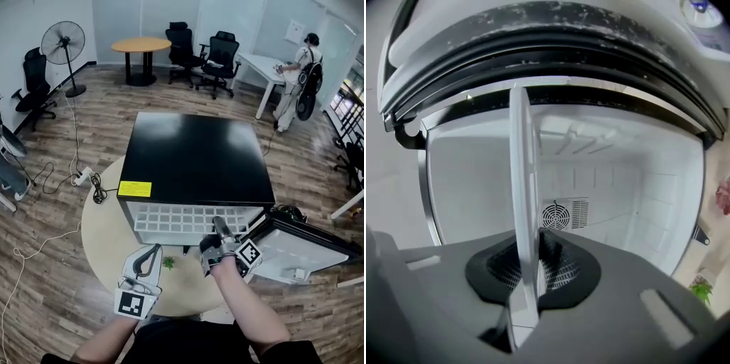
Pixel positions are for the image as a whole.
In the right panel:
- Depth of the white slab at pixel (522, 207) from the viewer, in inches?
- 2.5 in
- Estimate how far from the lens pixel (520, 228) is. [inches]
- 2.5 in
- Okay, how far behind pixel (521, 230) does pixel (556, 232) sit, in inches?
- 1.0 in
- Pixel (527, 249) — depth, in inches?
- 2.6 in
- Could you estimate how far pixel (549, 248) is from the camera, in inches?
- 3.3 in
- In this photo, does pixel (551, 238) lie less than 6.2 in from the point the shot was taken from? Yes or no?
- yes
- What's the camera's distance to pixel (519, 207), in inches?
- 2.5 in
